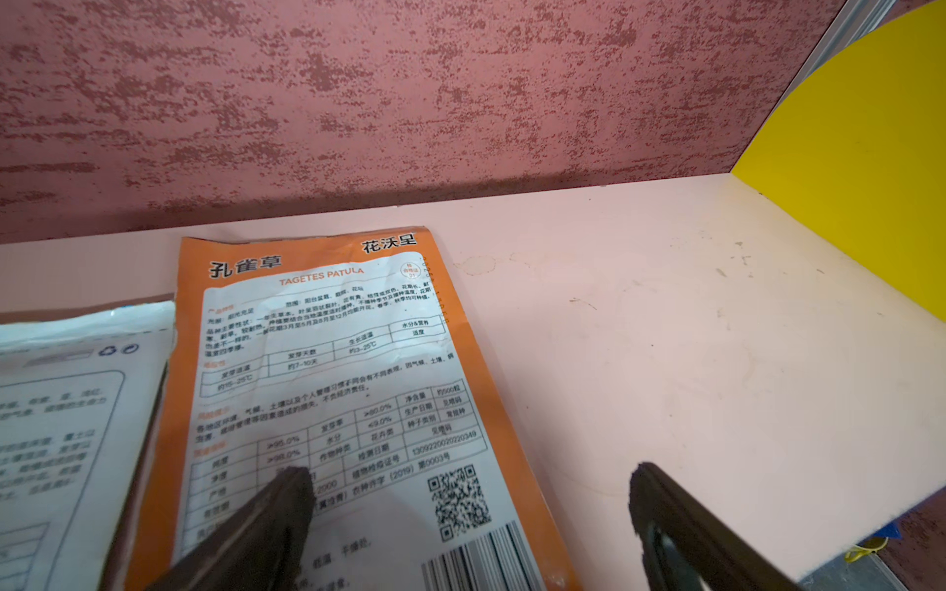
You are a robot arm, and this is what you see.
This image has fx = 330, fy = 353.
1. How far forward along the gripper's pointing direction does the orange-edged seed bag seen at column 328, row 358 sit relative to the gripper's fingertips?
39 mm
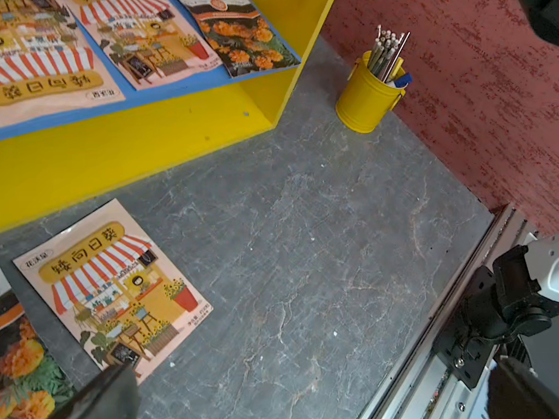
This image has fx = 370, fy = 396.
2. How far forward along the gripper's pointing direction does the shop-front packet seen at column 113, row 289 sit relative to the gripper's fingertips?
238 mm
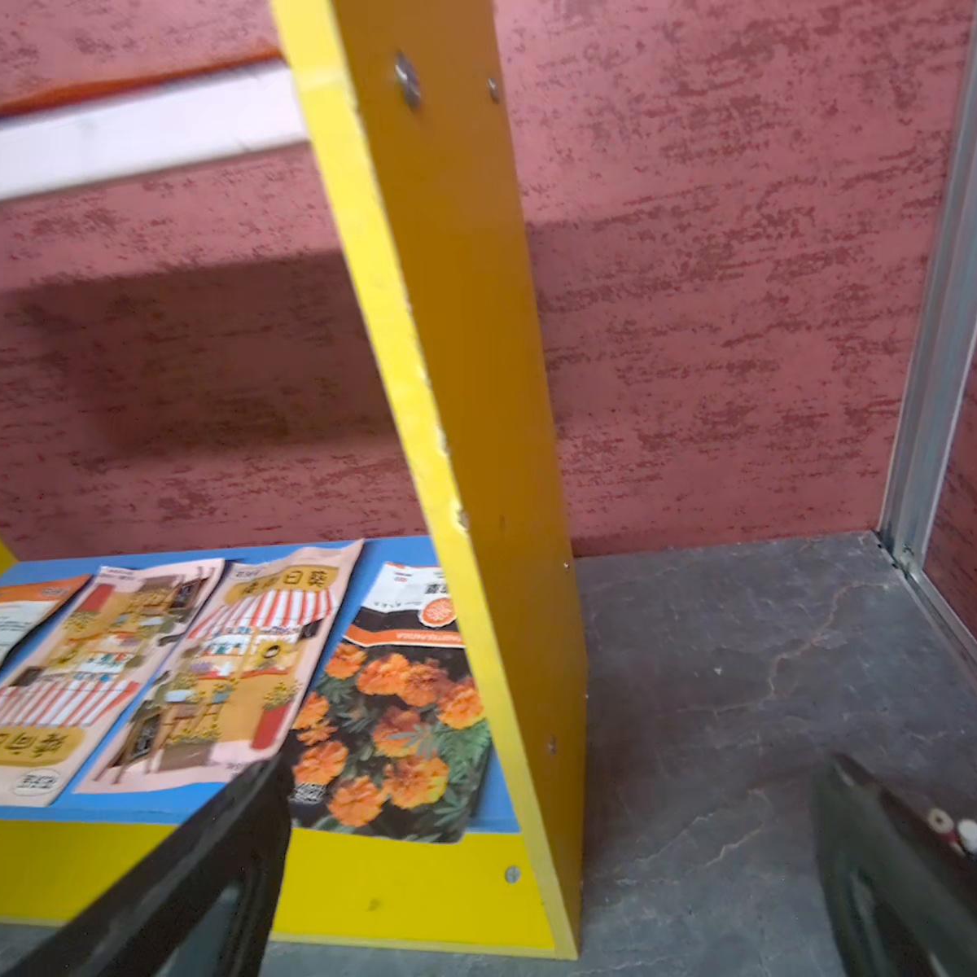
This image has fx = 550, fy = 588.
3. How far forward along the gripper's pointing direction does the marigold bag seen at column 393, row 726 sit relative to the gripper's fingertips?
139 mm
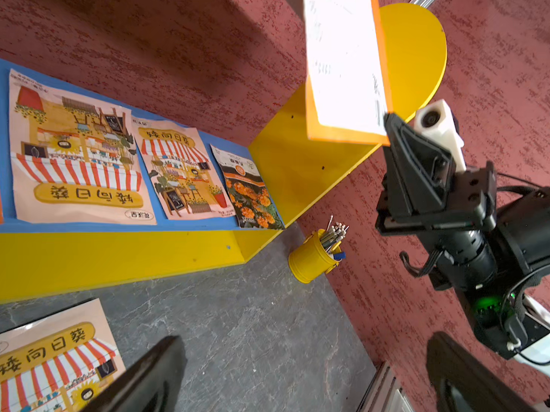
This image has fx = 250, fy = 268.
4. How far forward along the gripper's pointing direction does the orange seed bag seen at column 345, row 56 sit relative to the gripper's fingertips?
129 mm
